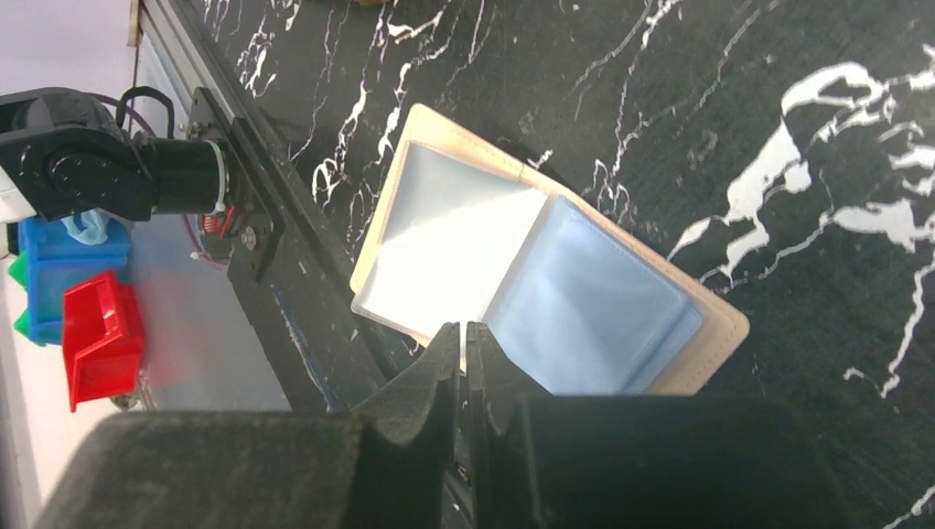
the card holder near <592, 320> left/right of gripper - Right.
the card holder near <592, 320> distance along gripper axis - 0.018 meters.
